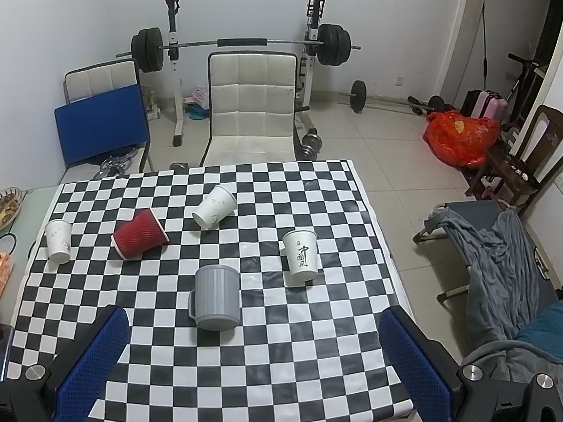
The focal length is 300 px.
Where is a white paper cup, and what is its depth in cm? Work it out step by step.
Position in the image: (214, 206)
Opposite edges: (198, 224), (231, 193)
Size in the image = √((231 − 198)² + (224 − 193)²) = 45 px
Real size ≈ 10.0 cm
Distance = focal length × real size ÷ size in the image = 300 × 10.0 ÷ 45 = 66.7 cm
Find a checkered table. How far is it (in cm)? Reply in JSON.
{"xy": [256, 369], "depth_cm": 48.7}
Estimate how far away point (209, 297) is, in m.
0.506
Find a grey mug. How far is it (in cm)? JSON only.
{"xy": [217, 298], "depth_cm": 50.6}
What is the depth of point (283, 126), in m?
1.386
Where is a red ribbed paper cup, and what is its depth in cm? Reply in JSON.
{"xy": [139, 233], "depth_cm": 59.5}
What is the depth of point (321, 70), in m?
2.337
